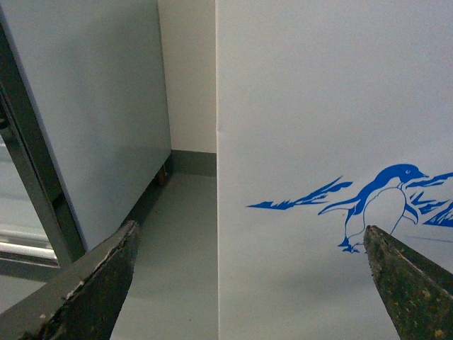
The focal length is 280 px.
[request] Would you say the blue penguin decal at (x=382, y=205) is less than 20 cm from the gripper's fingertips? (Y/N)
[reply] N.
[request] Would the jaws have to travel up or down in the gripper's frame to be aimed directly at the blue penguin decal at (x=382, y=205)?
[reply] Down.
